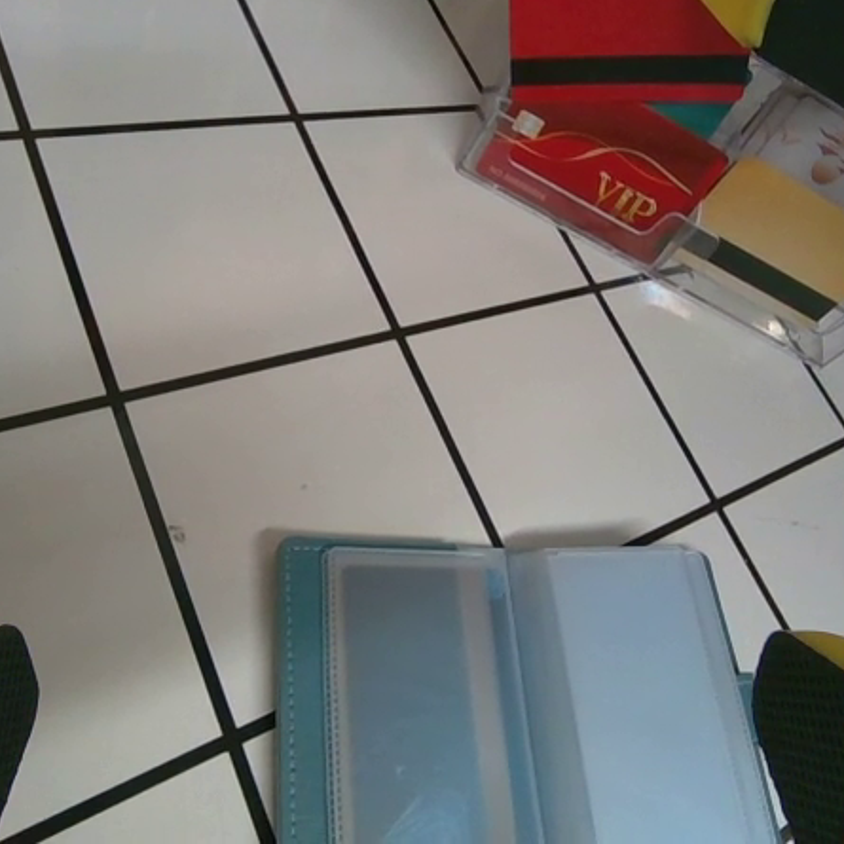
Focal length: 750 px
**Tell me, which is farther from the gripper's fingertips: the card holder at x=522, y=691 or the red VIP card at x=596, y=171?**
the red VIP card

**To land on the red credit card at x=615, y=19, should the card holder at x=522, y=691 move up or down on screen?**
up

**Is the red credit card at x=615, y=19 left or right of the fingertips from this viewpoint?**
right

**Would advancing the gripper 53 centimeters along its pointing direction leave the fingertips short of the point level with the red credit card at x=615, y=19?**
no

